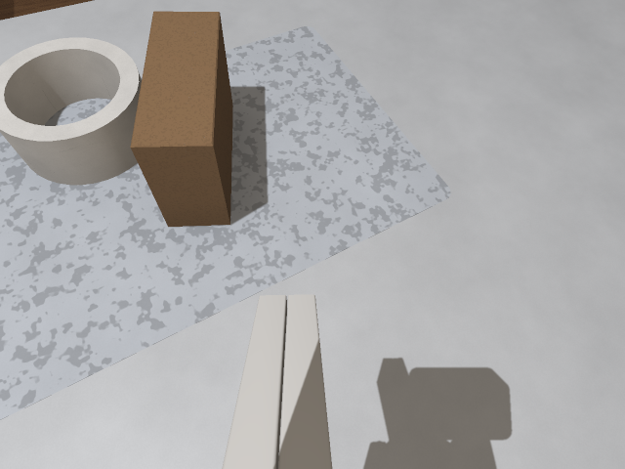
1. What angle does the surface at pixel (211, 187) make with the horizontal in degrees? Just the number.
90
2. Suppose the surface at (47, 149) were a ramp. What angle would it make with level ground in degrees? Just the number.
90
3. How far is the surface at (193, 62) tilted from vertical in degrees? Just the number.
90
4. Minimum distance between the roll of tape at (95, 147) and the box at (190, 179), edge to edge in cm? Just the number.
1.7
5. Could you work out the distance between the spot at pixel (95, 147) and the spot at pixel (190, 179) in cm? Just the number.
8.6
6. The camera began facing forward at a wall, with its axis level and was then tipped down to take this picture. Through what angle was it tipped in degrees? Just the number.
61
